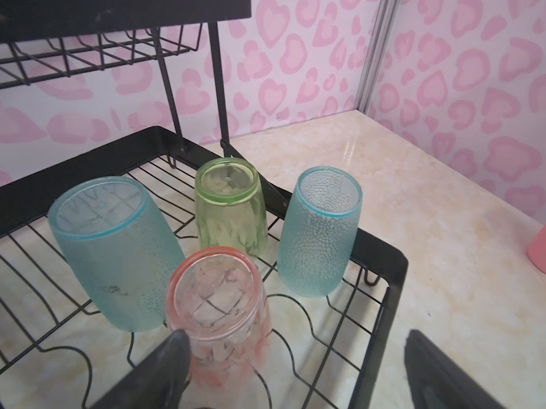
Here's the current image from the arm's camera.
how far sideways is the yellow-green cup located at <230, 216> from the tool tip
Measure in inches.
Left: 2.4in
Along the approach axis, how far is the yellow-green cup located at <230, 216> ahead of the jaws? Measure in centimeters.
13.5cm
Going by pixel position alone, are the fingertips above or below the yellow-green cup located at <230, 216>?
Below
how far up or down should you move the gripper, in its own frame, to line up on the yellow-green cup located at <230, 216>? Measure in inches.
Down: 0.8in
